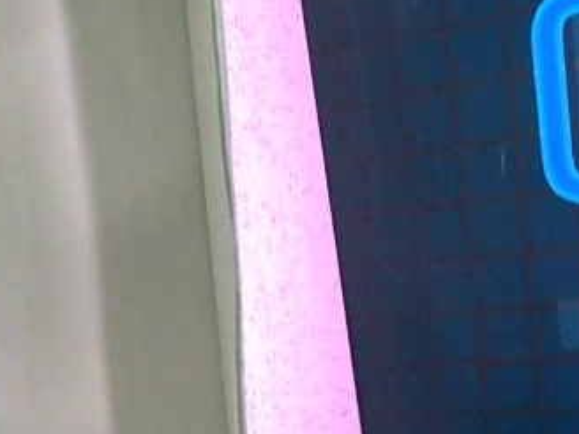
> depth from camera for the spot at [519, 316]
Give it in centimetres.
Roughly 47.3cm.
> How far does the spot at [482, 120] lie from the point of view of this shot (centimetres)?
Roughly 46.3cm.
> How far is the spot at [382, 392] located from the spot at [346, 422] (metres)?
Roughly 0.041m.
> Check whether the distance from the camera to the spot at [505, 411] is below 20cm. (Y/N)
N.
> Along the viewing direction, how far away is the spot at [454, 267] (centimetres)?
Roughly 48.2cm.
